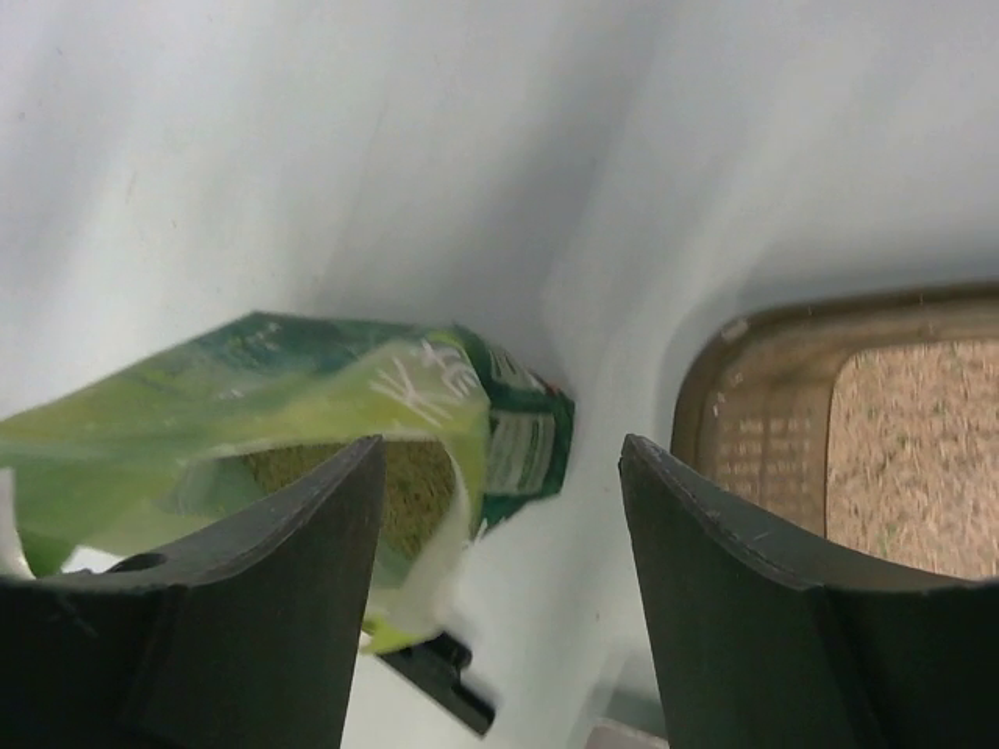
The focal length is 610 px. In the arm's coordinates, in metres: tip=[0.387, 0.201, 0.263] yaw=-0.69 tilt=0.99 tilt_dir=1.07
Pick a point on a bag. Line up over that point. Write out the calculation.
Bag: pixel (189, 436)
Going straight down, the gripper lands at: (611, 433)
Error right in the image ≈ -0.108 m
Error up in the image ≈ 0.002 m
Image right, in the arm's axes = (cos(yaw), sin(yaw)) = (cos(-0.69), sin(-0.69)) = (0.771, -0.637)
Image up, in the arm's axes = (-sin(yaw), cos(yaw)) = (0.637, 0.771)
Move = error right * image right + error up * image up = -0.108 * (0.771, -0.637) + 0.002 * (0.637, 0.771) = (-0.082, 0.070) m
Goal = tip + move = (0.387, 0.201) + (-0.082, 0.070) = (0.305, 0.271) m
Distance to move = sqrt((-0.082)^2 + 0.070^2) = 0.108 m
Lined up already (within 0.02 m)? 0.108 >= 0.02, so no
